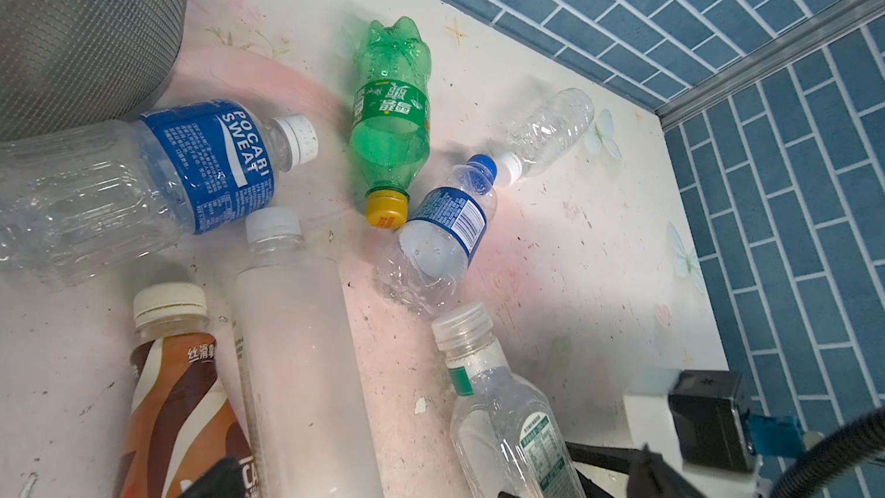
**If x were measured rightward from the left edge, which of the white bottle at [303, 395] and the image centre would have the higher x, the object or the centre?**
the centre

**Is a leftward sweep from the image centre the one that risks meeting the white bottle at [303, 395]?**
yes

